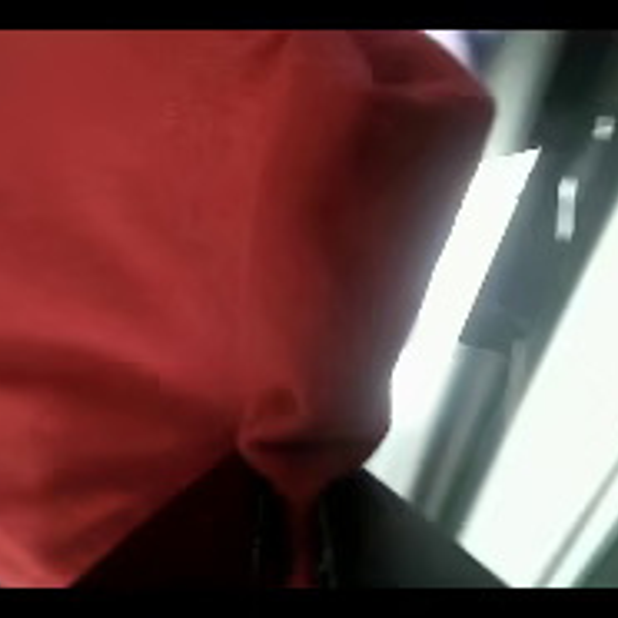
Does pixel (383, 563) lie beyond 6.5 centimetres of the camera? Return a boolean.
True

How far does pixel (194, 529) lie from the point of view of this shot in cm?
Approximately 11.0 centimetres.

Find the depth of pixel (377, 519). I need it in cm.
Approximately 11.8 centimetres.

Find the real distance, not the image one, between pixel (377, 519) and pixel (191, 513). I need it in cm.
Approximately 2.9 centimetres.

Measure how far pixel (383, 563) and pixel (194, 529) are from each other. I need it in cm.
Approximately 2.8 centimetres.

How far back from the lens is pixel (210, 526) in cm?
Approximately 11.2 centimetres.

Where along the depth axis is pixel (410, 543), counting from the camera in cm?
Approximately 11.0 centimetres.

